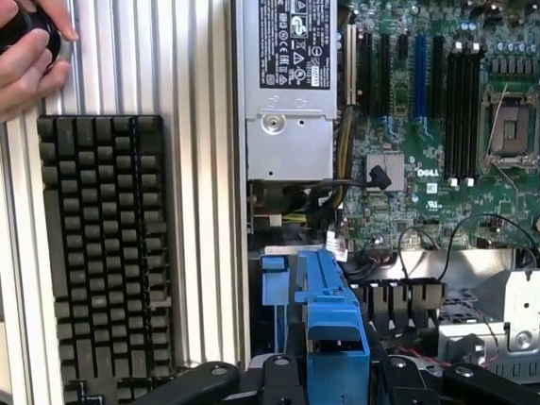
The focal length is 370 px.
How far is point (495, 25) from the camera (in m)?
0.425
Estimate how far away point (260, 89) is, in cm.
26.2
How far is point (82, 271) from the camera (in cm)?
39.3
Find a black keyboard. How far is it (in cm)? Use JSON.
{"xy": [104, 256], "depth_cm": 40.0}
